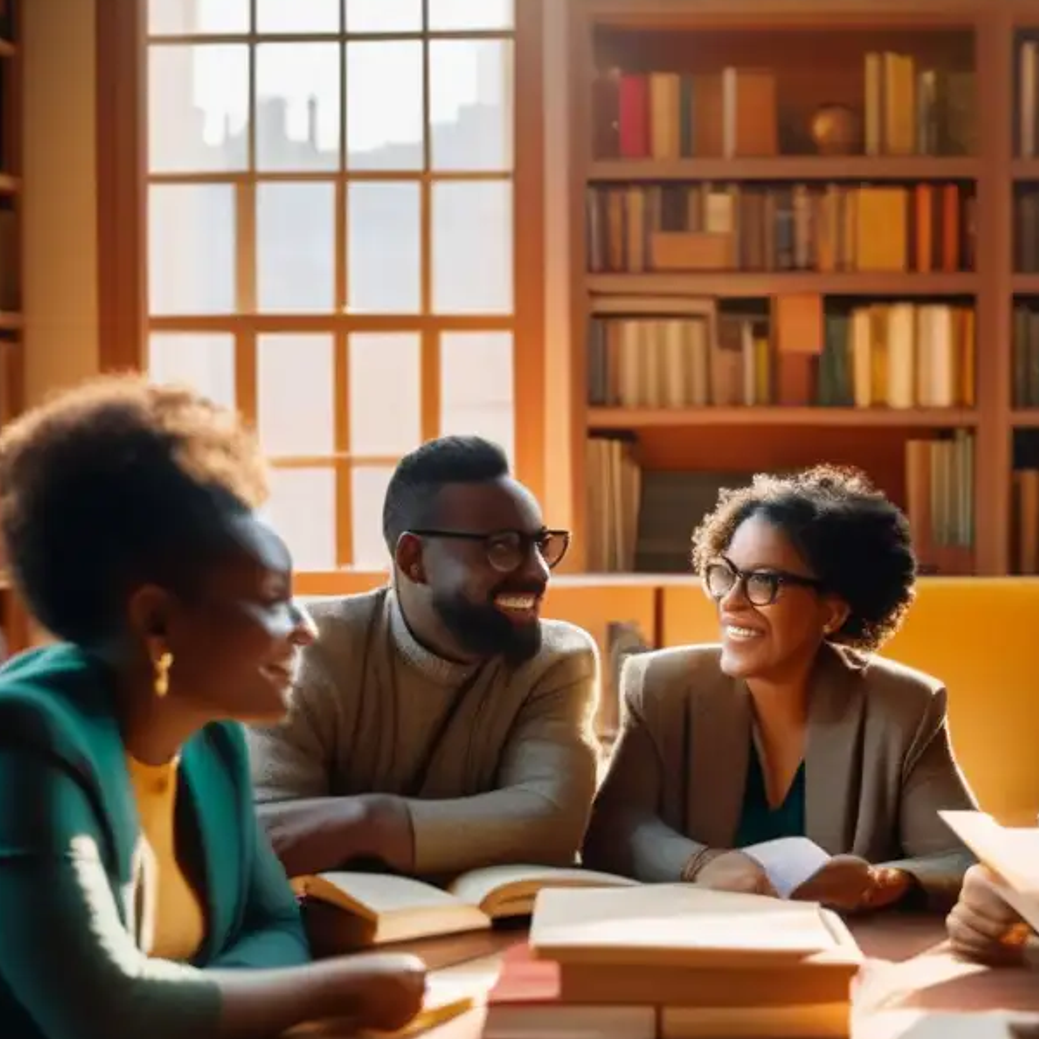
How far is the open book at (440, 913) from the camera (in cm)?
199.9
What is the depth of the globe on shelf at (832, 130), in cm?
518.0
